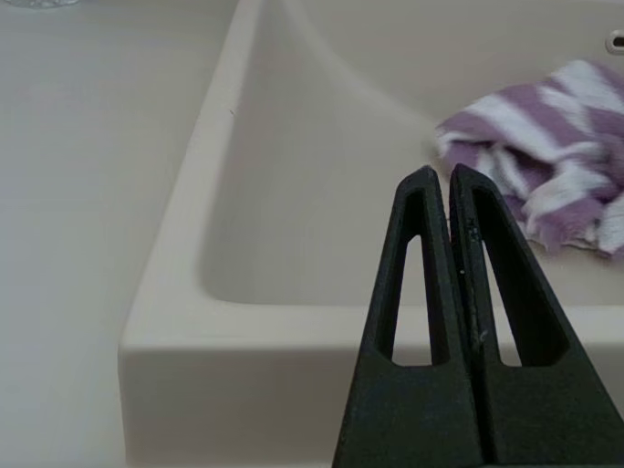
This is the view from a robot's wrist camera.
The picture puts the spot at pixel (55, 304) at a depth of 0.253 meters.
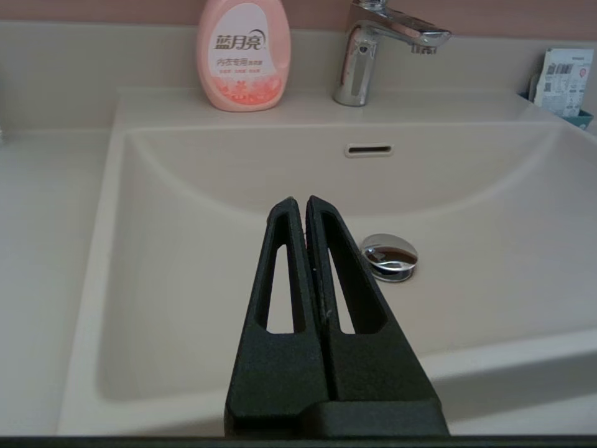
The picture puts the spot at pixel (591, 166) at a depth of 0.527 meters.
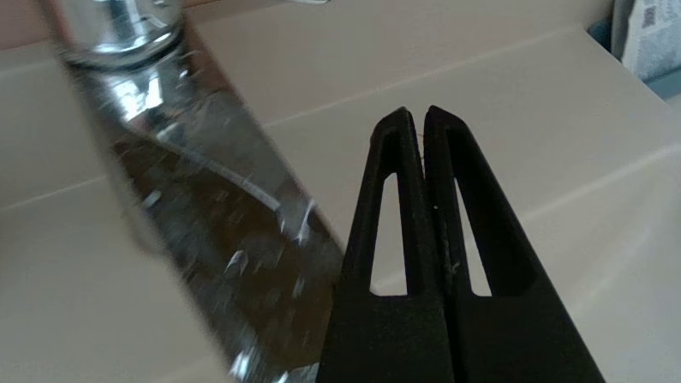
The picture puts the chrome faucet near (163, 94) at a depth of 0.179 meters.
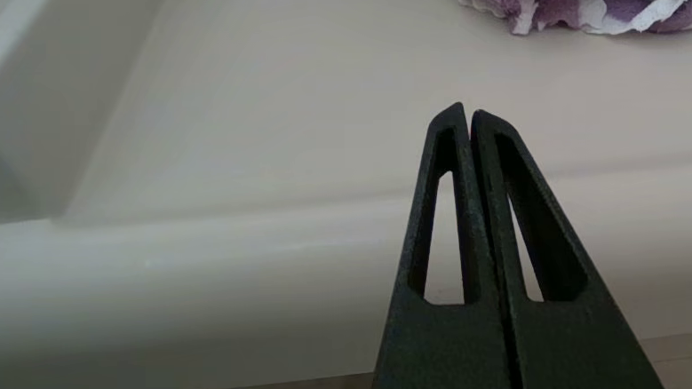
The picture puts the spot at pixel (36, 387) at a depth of 0.222 meters.
